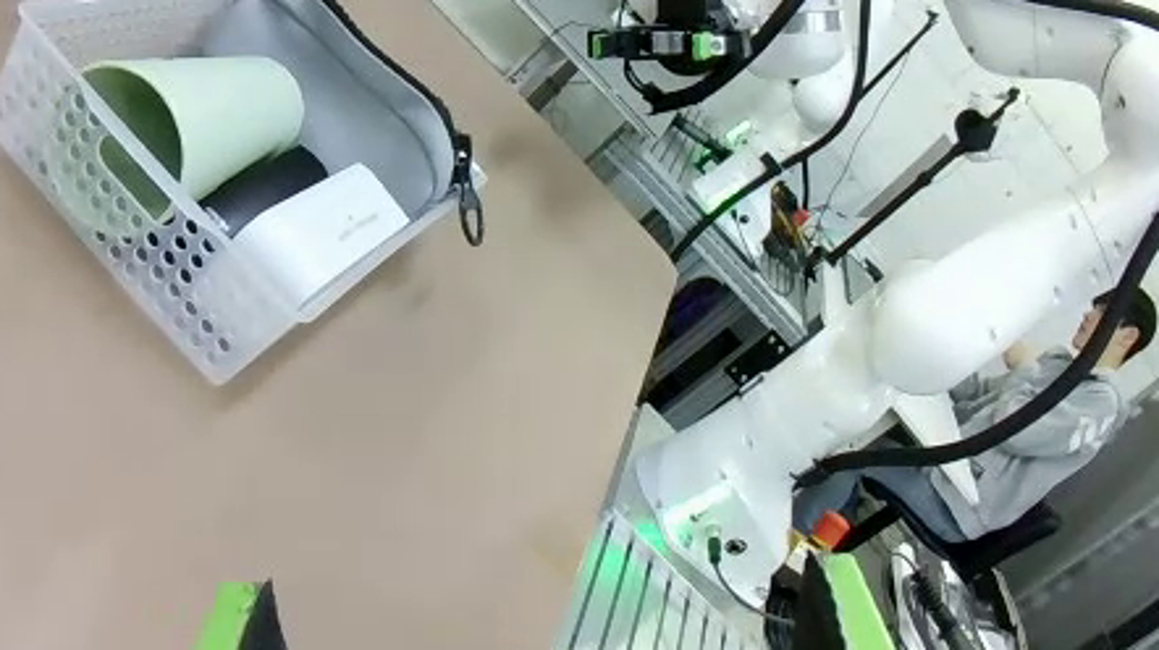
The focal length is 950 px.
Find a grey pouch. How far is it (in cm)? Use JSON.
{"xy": [371, 116], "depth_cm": 61.9}
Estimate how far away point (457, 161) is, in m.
0.630
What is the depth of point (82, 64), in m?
0.518
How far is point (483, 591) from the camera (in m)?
0.511
